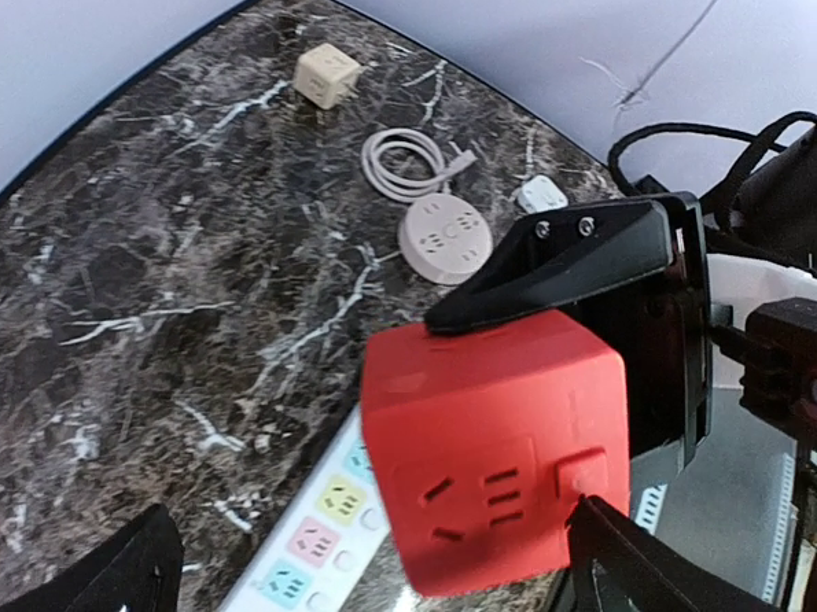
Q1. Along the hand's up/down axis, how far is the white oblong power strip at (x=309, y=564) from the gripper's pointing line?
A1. down 0.248 m

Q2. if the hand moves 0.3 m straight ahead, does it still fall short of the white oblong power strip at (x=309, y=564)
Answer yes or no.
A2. no

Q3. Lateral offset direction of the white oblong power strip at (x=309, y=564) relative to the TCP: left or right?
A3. left

